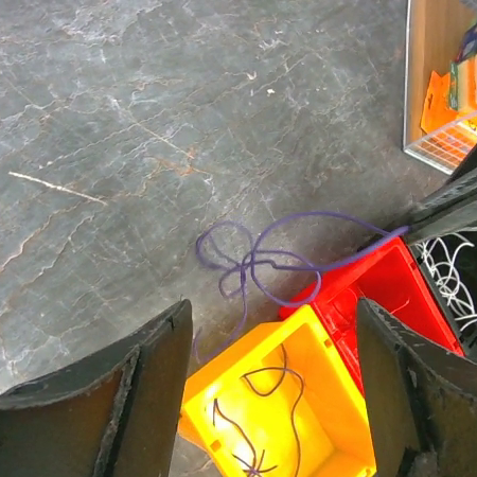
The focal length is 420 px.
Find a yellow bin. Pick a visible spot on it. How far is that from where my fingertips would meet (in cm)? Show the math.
Where the fingertips would meet: pixel (272, 309), depth: about 14.9 cm
Yellow bin: pixel (235, 413), depth: about 35.1 cm
Ahead = object depth - fingertip depth = 35.1 - 14.9 = 20.2 cm
Right of the fingertips: about -3.4 cm
Down from the fingertips: about 11.5 cm
Straight-line distance = sqrt(ahead^2 + right^2 + down^2) = sqrt(20.2^2 + (-3.4)^2 + 11.5^2) = 23.5 cm
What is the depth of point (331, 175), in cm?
45.4
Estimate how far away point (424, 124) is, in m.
0.529
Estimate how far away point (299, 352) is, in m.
0.348
